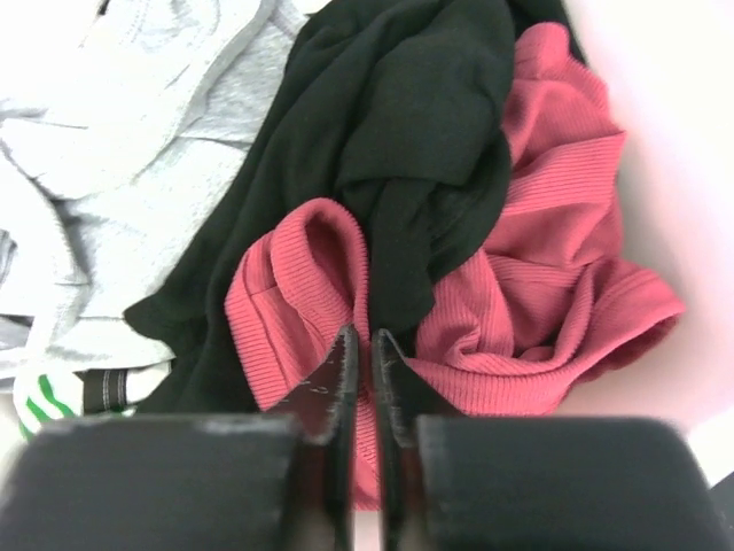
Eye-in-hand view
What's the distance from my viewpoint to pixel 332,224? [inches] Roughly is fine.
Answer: 6
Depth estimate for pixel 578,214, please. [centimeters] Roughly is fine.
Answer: 16
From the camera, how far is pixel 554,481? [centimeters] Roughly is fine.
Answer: 3
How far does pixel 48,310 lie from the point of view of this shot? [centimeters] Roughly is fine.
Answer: 19
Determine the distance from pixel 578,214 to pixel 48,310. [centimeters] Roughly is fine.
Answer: 22
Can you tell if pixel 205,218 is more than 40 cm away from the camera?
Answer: no
